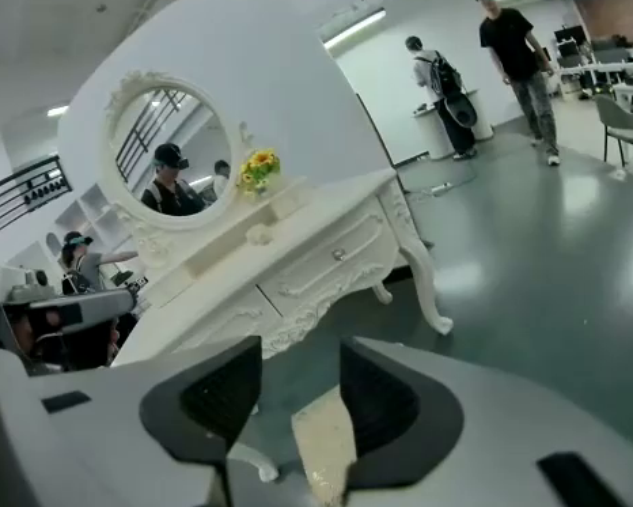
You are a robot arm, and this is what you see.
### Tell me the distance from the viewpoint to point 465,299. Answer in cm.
93.0 centimetres.

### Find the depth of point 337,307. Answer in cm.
137.1 centimetres.

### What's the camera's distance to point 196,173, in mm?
711 millimetres.

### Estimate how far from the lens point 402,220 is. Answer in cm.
61.7 centimetres.

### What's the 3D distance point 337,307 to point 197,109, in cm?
134.6 centimetres.

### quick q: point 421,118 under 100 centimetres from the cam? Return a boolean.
False

